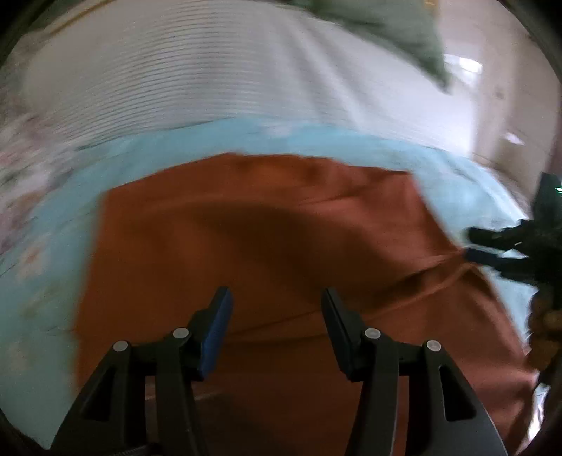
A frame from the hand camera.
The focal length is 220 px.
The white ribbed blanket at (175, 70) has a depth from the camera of 10.8in.
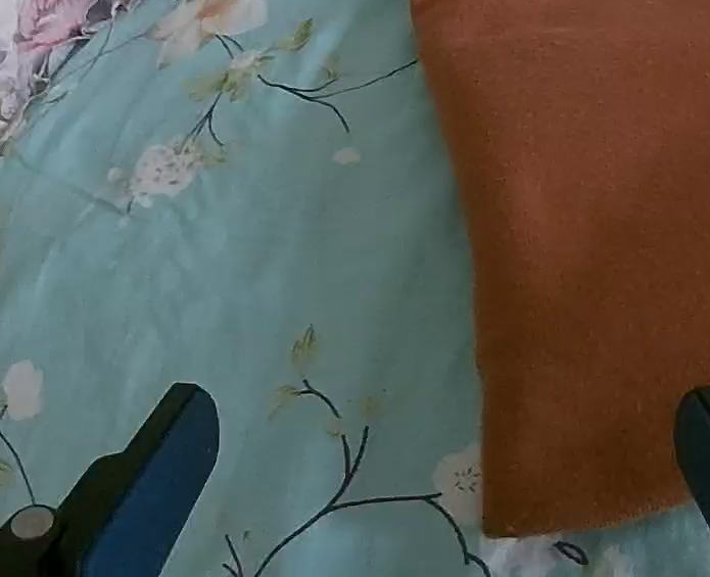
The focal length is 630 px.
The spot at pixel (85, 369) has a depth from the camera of 10.5in.
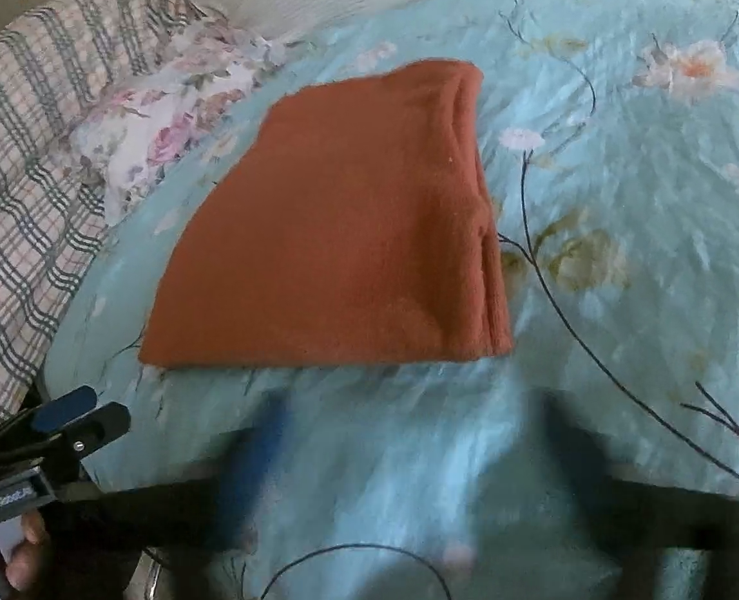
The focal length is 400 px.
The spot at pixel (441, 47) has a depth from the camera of 14.7in.
